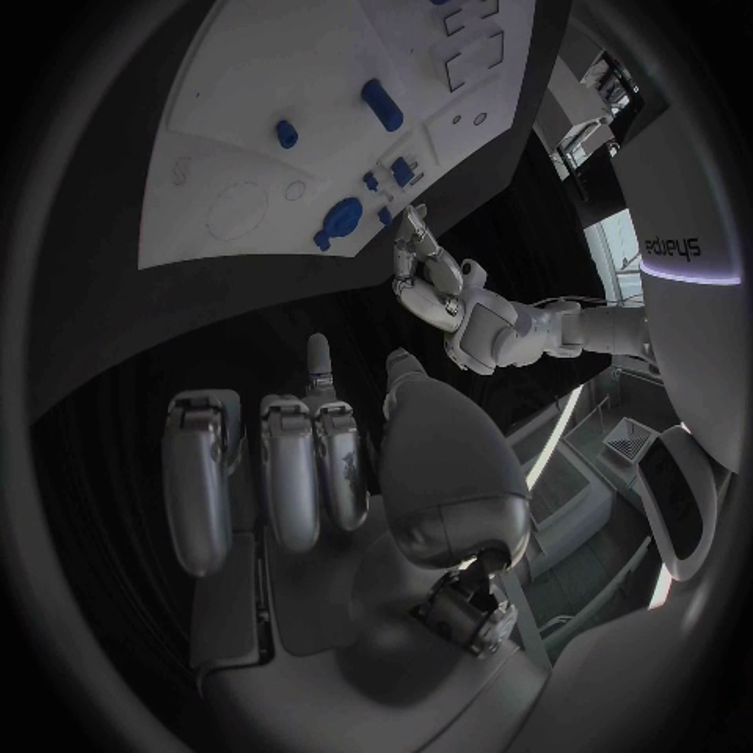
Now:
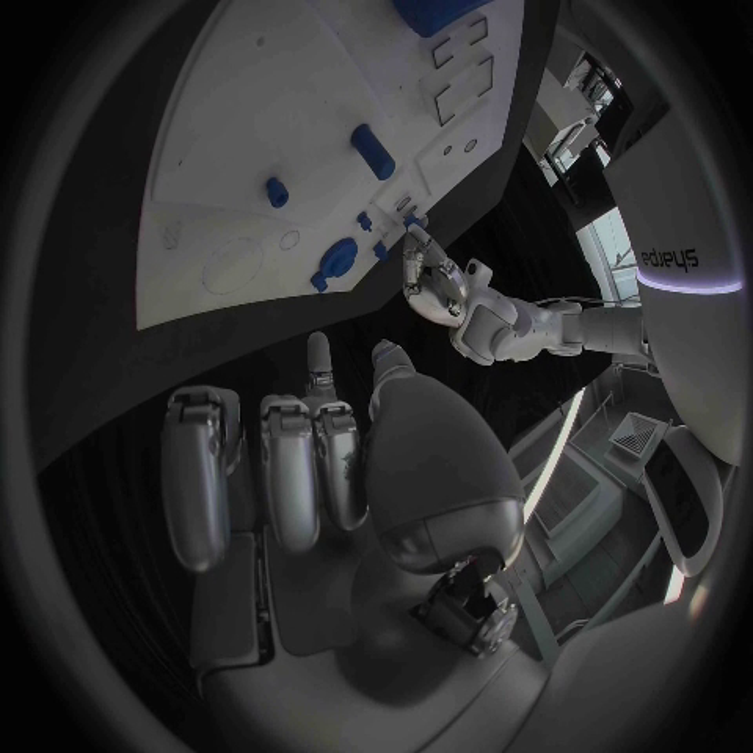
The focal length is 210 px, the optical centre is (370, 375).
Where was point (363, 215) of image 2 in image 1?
[369, 175]
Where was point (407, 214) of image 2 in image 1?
[413, 180]
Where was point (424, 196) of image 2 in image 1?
[431, 165]
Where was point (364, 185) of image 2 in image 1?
[372, 140]
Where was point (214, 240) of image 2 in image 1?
[221, 180]
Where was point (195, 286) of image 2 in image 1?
[199, 227]
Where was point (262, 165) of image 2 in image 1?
[275, 105]
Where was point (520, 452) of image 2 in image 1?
[515, 442]
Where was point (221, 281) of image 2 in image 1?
[225, 226]
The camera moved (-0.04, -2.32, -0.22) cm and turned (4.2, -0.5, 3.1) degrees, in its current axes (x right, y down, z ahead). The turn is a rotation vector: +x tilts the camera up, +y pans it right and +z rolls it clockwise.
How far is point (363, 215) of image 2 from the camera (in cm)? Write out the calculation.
Same point in image 1: (369, 175)
Lens distortion: too large to triangulate
Depth ≈ 23.5 cm
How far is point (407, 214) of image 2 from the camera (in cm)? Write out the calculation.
Same point in image 1: (413, 180)
Lens distortion: too large to triangulate
Depth ≈ 28.8 cm
